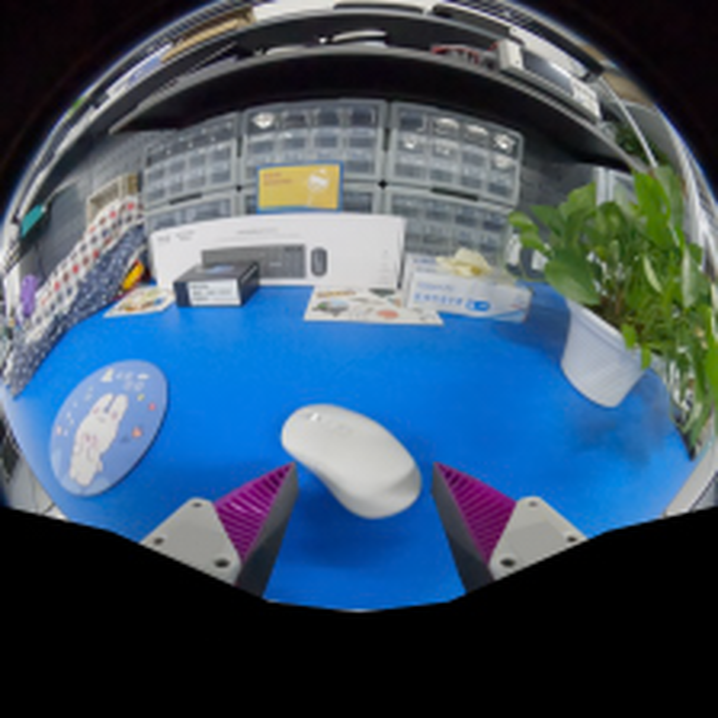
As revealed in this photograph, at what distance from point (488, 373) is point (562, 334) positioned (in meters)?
0.257

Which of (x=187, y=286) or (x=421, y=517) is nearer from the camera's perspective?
(x=421, y=517)

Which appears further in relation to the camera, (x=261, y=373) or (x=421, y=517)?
(x=261, y=373)

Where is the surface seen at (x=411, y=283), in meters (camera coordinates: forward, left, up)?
(0.424, -0.081, 0.116)

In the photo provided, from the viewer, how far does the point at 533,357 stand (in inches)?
14.05

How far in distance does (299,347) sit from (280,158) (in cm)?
38.5

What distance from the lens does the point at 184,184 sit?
1.414ft

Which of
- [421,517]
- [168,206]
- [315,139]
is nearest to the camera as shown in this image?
[421,517]

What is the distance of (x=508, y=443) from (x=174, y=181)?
759mm

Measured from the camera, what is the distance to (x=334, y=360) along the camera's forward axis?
0.325 meters

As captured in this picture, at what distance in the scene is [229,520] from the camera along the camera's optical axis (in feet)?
0.283

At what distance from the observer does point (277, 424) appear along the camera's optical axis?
241mm

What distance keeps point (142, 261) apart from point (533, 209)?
33.05 inches

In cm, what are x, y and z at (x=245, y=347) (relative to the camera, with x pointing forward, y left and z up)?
(33.8, 14.6, 1.3)

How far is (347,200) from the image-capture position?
0.471m

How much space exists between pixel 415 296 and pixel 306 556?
1.271 ft

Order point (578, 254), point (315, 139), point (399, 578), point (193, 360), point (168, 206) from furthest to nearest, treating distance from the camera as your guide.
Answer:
point (168, 206)
point (315, 139)
point (193, 360)
point (578, 254)
point (399, 578)

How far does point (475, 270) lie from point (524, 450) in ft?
1.022

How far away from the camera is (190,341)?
0.344 meters

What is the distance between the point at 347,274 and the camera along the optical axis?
0.493 meters

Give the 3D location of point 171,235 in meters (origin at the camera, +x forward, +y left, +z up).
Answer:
(0.438, 0.389, 0.253)

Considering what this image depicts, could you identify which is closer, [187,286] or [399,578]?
[399,578]

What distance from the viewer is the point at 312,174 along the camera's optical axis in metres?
0.390
